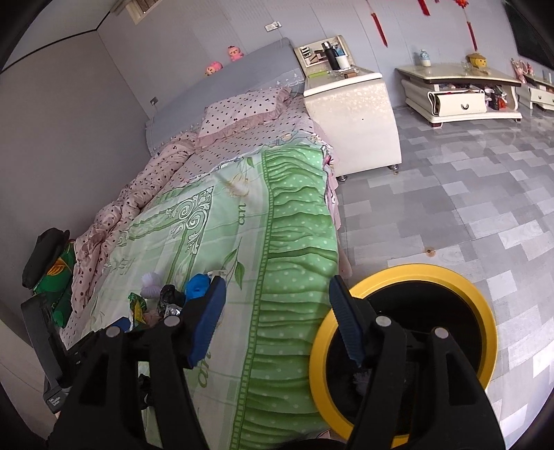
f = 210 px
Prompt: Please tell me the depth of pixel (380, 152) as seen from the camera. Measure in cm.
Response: Roughly 109.0 centimetres.

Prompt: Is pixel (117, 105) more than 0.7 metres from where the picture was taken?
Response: Yes.

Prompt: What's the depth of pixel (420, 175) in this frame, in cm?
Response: Roughly 103.0 centimetres.

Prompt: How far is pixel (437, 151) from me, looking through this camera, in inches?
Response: Roughly 43.1 inches.

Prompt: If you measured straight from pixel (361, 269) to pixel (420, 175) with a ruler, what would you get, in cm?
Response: Roughly 71.2 centimetres.

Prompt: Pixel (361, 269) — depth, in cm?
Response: Roughly 83.8 centimetres.

